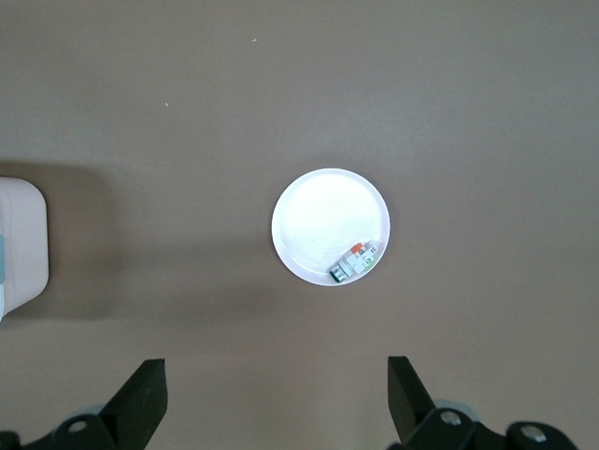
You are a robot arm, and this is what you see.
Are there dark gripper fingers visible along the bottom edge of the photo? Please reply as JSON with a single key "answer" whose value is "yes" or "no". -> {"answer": "yes"}
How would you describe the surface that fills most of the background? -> It is a plain, smooth, greyish-brown surface with a few tiny pale specks.
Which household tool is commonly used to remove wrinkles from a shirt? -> A clothes iron
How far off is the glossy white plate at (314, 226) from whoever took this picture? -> 60.1 cm.
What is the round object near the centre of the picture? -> A white plate
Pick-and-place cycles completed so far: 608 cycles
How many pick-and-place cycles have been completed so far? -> A total of 608 cycles have been completed so far.
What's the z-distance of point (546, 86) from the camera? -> 57.3 cm.
